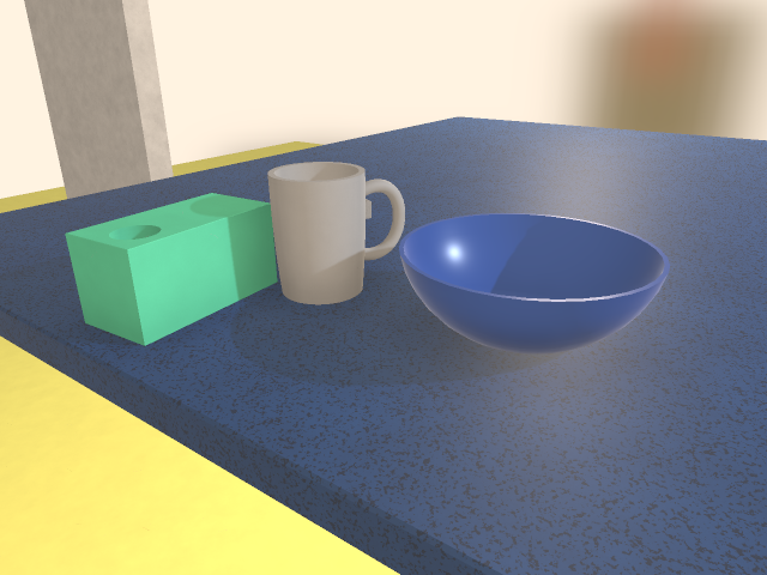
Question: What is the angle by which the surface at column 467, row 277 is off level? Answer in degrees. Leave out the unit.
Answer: 45

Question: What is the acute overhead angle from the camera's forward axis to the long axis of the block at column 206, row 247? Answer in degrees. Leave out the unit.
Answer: 32

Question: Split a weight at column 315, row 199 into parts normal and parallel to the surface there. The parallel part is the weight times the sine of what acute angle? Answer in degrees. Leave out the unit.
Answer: 90

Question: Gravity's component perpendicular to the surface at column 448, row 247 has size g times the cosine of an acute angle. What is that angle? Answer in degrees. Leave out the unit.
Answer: 65

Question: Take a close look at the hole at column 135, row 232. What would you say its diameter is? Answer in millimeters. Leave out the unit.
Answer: 32

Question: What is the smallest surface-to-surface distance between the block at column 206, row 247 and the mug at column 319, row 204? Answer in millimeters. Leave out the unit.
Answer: 5

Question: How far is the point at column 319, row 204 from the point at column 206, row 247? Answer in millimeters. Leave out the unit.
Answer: 84

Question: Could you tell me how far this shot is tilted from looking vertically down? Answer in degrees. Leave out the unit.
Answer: 67

